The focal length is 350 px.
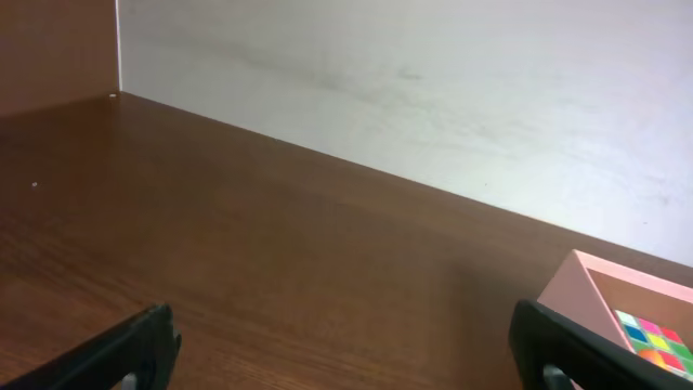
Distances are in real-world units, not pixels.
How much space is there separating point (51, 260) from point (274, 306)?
0.194 m

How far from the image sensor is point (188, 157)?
1.668 feet

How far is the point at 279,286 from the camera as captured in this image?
1.104 ft

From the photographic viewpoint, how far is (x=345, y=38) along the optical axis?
555 mm

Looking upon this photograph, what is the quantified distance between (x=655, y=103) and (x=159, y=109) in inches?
31.34

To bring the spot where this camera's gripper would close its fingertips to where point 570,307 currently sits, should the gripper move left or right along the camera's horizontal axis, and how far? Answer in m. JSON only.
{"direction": "right", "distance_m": 0.191}

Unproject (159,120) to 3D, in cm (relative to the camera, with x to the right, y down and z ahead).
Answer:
(-31.9, -12.8, 59.4)

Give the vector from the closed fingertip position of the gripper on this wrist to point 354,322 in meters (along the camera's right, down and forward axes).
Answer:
(0.007, 0.082, 0.226)

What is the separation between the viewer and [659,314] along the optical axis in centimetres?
32.2

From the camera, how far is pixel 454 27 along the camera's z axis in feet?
1.699

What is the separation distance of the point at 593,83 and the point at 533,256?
10.55 inches

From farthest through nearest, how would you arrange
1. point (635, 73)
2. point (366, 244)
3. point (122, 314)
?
1. point (635, 73)
2. point (366, 244)
3. point (122, 314)

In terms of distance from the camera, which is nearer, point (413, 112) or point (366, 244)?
point (366, 244)

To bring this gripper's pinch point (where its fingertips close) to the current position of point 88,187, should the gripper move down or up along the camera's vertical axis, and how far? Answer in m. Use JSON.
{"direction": "up", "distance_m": 0.043}

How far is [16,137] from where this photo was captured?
17.65 inches

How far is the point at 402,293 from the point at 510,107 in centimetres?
35.7

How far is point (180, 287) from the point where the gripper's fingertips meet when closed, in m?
0.261

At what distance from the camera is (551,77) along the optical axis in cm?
51.8

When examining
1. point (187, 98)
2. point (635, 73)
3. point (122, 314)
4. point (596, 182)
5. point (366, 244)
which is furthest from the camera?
point (187, 98)

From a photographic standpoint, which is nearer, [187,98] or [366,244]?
[366,244]

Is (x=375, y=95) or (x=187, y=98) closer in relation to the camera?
(x=375, y=95)

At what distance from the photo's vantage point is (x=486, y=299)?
0.395 m

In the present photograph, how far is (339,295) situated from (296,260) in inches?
2.42

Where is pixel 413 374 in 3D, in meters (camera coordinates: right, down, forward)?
(0.054, 0.147, 0.289)

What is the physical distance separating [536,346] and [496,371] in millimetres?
272

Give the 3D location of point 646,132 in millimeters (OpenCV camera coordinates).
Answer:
(449, -95, 522)

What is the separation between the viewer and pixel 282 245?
1.278ft
